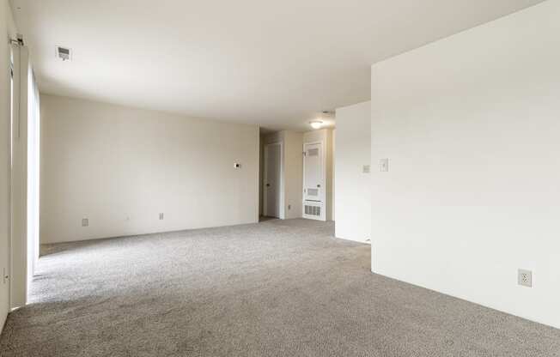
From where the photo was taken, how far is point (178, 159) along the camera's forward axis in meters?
6.50

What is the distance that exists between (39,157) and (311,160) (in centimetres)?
602

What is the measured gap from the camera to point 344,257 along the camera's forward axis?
4.27 metres

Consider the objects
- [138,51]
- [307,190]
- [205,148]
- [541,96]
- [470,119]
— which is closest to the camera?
[541,96]

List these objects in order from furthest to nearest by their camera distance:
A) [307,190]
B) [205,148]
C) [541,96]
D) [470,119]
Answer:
[307,190] > [205,148] > [470,119] > [541,96]

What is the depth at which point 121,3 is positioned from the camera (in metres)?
2.45

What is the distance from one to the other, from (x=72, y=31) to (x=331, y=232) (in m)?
5.39

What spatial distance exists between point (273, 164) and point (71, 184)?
5132 mm

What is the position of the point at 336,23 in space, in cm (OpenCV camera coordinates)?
(53, -145, 273)

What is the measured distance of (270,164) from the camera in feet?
29.8

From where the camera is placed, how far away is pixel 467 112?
2.79 m

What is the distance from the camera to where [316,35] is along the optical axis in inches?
116

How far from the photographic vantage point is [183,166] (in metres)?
6.58

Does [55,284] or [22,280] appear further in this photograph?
[55,284]

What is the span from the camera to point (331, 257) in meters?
4.26

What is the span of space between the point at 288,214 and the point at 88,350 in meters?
6.66

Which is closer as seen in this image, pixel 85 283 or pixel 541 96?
pixel 541 96

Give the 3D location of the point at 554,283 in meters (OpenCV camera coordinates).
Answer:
(2.15, 0.82, 2.28)

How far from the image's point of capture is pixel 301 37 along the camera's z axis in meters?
2.99

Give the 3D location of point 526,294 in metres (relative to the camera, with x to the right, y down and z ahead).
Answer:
(2.05, 0.97, 2.42)

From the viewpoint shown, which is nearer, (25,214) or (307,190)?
(25,214)

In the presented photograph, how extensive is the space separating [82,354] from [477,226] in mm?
3294

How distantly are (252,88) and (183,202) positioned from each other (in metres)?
3.27
